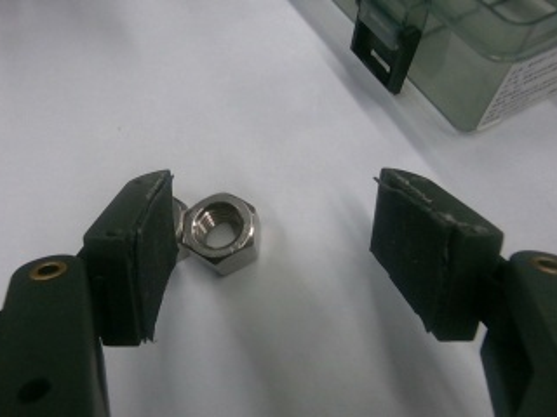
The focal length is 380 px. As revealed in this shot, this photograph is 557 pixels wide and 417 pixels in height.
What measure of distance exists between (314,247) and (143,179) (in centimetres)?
5.3

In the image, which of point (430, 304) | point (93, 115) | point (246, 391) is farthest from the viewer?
point (93, 115)

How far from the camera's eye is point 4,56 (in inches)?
7.08

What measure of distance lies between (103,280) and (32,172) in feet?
0.337

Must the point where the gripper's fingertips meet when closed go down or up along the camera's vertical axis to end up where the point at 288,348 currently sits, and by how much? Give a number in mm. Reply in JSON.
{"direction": "down", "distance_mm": 31}

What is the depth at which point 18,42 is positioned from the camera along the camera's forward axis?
7.26 inches

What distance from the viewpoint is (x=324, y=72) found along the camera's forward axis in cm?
14.8

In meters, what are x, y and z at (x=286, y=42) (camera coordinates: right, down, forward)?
(0.003, -0.069, 0.158)

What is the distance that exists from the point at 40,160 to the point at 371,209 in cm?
12.7

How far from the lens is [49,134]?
0.149 meters

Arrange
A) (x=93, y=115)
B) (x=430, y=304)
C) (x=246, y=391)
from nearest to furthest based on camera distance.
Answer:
1. (x=430, y=304)
2. (x=246, y=391)
3. (x=93, y=115)

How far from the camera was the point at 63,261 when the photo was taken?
0.064 metres

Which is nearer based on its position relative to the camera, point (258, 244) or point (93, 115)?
point (258, 244)

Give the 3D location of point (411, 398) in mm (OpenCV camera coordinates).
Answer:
(32, 46, 93)

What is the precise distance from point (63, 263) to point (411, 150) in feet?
0.349

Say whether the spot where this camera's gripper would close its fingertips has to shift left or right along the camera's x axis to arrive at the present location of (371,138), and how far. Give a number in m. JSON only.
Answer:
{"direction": "right", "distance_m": 0.031}

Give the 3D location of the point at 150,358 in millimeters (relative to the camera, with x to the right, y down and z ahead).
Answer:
(-36, 42, 103)

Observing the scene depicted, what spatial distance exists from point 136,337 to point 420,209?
0.061 meters

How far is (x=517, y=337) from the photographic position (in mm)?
64

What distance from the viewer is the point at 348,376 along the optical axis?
0.097 m

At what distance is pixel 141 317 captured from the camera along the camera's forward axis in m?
0.069

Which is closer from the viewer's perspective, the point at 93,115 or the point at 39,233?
the point at 39,233

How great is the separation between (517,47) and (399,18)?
3.5cm

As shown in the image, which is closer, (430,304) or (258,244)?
(430,304)

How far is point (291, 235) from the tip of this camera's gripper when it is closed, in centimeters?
0.6

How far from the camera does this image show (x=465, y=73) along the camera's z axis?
0.112m

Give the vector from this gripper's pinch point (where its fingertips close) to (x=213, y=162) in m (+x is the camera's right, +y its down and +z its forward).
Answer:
(-0.023, -0.023, 0.020)
